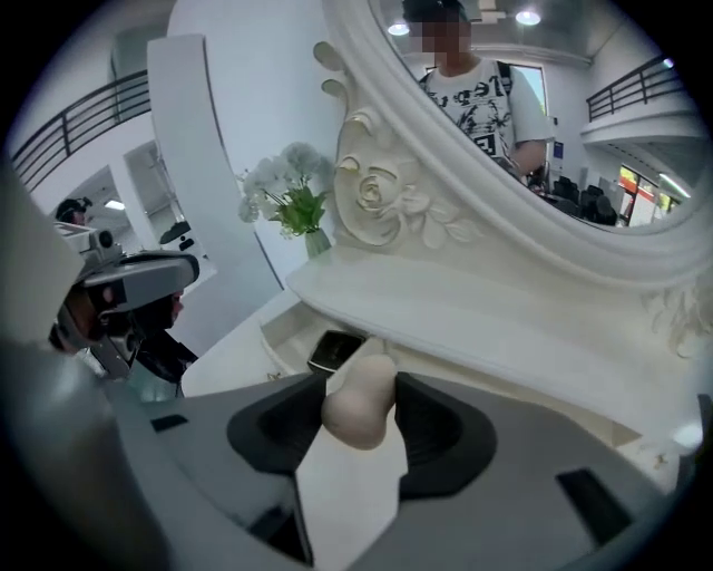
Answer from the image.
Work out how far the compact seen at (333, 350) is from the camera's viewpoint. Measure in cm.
approximately 21.7 cm
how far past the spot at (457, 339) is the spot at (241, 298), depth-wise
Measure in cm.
approximately 62.6 cm
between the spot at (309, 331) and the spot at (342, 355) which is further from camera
the spot at (309, 331)
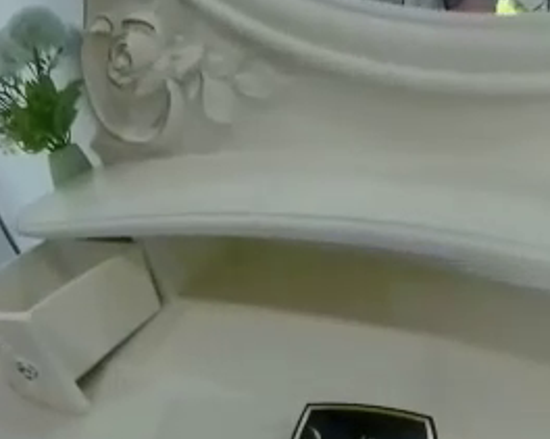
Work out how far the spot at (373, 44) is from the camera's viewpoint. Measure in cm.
approximately 19.0 cm
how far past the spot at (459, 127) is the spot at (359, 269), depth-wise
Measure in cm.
approximately 6.4 cm
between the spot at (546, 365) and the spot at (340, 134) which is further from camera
the spot at (340, 134)
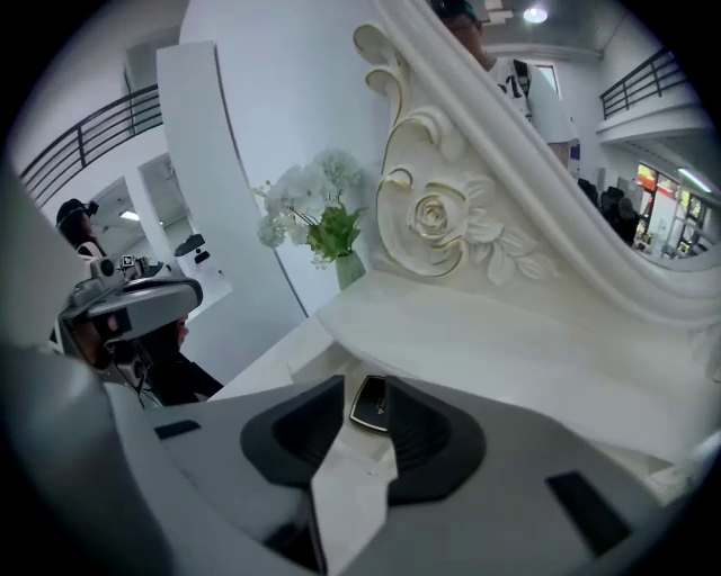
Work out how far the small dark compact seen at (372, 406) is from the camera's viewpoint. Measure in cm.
approximately 17.3 cm
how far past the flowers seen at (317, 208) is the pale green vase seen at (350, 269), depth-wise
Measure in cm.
approximately 13.5 cm
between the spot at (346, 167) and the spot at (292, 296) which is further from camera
the spot at (292, 296)
